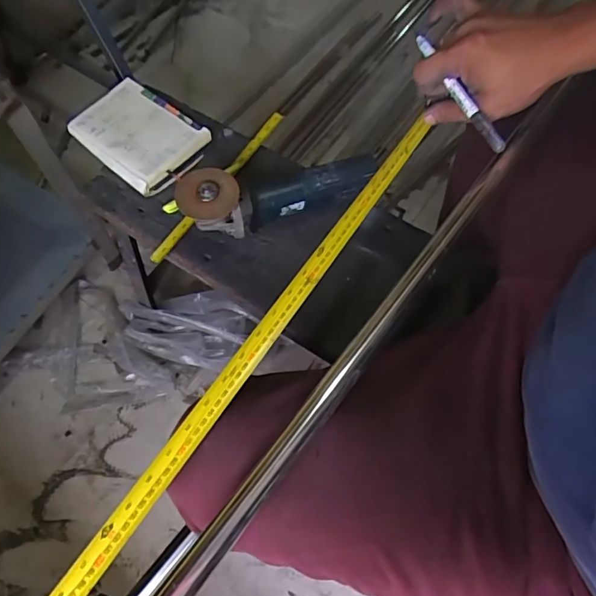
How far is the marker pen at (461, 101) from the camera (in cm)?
46.1
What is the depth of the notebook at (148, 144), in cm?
80.1
